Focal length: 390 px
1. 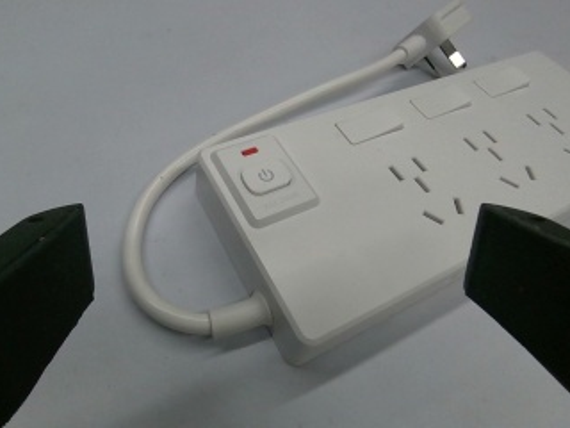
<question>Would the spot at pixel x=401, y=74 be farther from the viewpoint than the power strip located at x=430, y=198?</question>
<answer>Yep</answer>
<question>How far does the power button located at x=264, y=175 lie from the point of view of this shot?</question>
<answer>Approximately 14.8cm</answer>
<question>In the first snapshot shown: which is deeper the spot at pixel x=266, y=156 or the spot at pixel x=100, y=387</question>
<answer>The spot at pixel x=266, y=156</answer>
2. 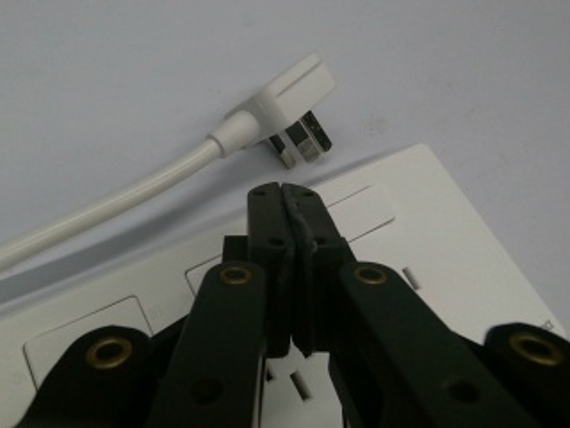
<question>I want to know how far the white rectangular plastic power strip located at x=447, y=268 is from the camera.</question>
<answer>Approximately 13.4cm</answer>
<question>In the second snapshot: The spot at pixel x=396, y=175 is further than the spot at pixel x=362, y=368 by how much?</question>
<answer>Approximately 7.4cm</answer>
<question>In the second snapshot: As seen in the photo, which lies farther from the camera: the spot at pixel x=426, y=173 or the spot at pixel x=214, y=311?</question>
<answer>The spot at pixel x=426, y=173</answer>
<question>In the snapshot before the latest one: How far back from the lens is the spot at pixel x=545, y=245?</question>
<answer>Approximately 7.6cm</answer>
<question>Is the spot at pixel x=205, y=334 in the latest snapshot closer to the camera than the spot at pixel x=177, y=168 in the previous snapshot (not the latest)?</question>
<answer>Yep</answer>
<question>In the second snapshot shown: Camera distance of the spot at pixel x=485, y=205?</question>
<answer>Approximately 18.4cm</answer>
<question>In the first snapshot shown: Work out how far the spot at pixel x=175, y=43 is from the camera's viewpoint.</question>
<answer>Approximately 22.8cm</answer>
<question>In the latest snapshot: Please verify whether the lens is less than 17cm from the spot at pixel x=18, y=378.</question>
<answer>Yep</answer>
